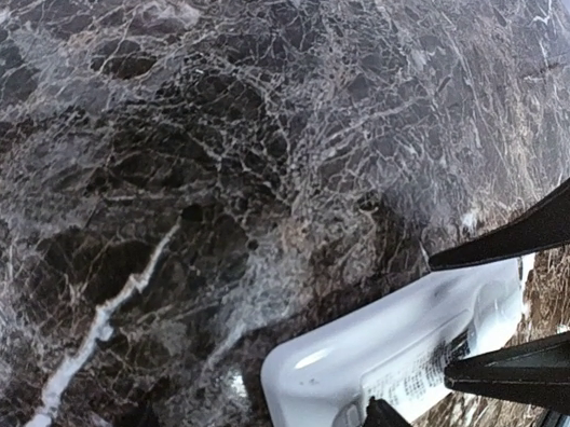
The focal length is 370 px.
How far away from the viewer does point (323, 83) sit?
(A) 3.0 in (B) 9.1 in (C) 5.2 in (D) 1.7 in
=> C
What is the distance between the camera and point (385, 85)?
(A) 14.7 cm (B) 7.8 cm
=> A
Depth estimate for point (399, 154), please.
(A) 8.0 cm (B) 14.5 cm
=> B
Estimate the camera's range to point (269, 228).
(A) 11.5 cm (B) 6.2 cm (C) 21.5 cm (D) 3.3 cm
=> A
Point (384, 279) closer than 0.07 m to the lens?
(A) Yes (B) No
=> B
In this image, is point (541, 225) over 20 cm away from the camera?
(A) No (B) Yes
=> A
